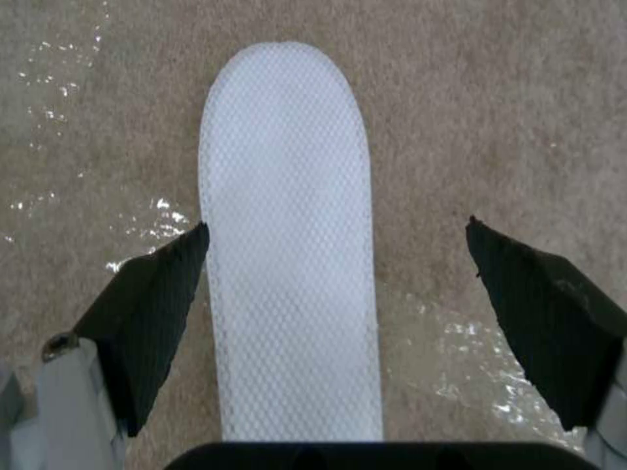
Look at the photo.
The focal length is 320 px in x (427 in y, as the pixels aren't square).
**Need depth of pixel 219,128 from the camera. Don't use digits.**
Twenty-one centimetres

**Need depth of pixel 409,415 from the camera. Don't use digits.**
Nineteen centimetres

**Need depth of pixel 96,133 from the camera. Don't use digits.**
Twenty-one centimetres

